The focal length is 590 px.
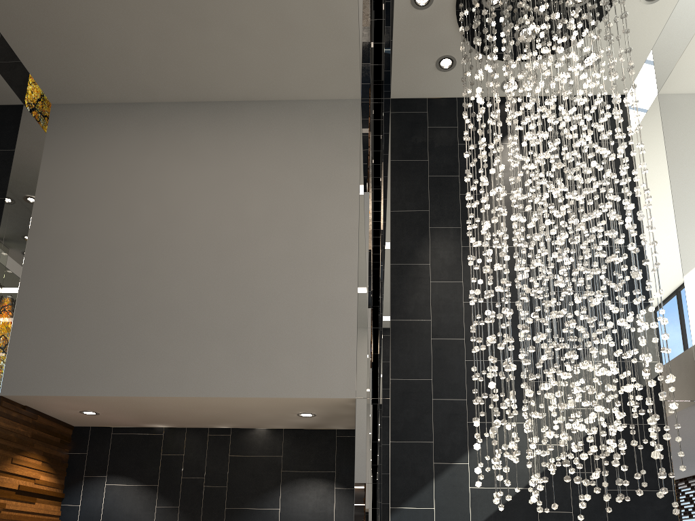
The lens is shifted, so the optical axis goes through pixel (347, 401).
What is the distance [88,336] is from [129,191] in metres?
1.53

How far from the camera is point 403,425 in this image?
503 cm

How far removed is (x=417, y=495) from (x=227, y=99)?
4398 mm

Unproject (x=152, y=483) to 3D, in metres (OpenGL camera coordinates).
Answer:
(-2.10, -0.89, -6.31)

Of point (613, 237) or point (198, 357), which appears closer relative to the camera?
point (613, 237)

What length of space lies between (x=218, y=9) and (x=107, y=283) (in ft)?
8.44

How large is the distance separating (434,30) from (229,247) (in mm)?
2635

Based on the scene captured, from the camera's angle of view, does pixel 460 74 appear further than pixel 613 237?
Yes

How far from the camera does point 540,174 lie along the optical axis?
4318 millimetres

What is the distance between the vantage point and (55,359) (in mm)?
5337

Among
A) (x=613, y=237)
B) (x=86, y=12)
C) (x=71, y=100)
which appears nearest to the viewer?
(x=613, y=237)

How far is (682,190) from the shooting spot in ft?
18.0

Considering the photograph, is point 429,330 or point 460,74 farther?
point 460,74

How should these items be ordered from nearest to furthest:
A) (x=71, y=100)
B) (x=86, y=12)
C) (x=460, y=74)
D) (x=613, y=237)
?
(x=613, y=237) → (x=86, y=12) → (x=460, y=74) → (x=71, y=100)

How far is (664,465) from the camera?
4.85 metres

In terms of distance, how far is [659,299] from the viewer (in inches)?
206

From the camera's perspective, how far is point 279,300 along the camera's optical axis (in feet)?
17.7

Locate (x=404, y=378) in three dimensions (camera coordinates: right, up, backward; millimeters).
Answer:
(498, 195, -5140)

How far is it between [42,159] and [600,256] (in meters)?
5.38

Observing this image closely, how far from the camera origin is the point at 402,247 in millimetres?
5468

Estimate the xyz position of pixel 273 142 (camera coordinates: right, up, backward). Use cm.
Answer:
(-74, 257, -583)

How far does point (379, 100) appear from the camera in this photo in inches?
232

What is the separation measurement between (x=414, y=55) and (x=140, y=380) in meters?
3.89
